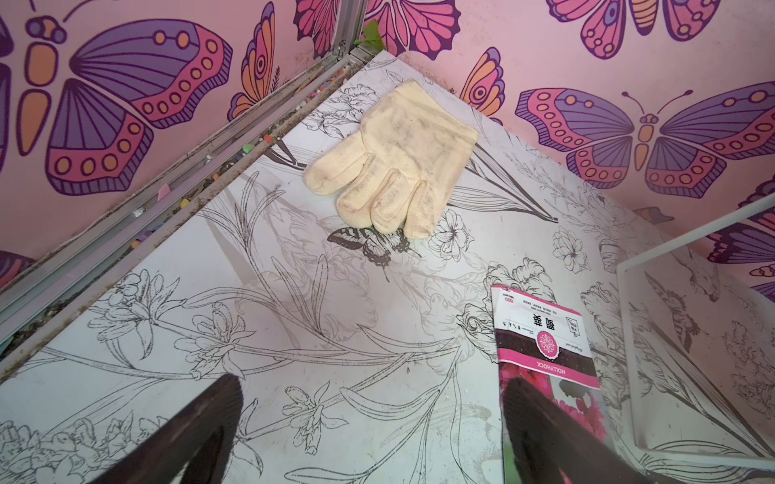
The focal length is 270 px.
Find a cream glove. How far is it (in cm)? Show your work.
Location: (407, 152)
Endpoints: (355, 131), (445, 204)
Size in pixels = sqrt((445 - 355)**2 + (204 - 131)**2) = 116 px
Actual size ~ 12.8 cm
Distance = focal length * actual size / size in pixels = 270 * 12.8 / 116 = 29.8 cm
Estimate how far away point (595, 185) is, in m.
0.47
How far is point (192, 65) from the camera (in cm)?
24.7
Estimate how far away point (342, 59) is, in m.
0.42
